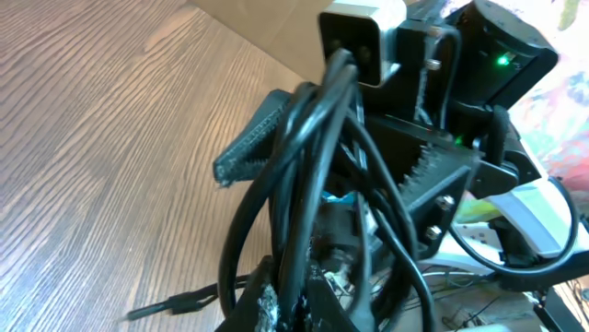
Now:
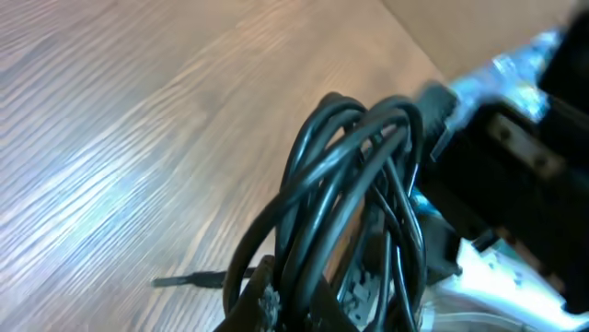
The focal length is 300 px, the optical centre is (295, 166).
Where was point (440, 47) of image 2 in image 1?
[307, 65]
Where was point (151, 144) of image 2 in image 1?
[48, 227]
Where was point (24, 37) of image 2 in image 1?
out of view
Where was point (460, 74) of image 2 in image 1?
hidden
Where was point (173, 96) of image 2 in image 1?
[60, 172]
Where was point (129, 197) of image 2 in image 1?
[36, 291]
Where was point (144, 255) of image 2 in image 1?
out of view
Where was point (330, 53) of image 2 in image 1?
[213, 92]
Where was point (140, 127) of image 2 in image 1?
[29, 214]
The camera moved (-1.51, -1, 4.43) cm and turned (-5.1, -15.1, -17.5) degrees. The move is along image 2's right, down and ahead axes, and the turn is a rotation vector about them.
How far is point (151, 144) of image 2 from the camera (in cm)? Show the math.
Same point in image 1: (48, 227)
Lens distortion: small
Without the rotation = (48, 227) rotated by (5.1, 15.1, 17.5) degrees = (157, 139)
Parallax in x = 157 − 151 = 6 px, too small to triangulate
Estimated depth ≈ 37.7 cm
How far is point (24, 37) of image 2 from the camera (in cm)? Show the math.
Same point in image 1: out of view, so can't triangulate
Estimated depth ≈ 33.9 cm
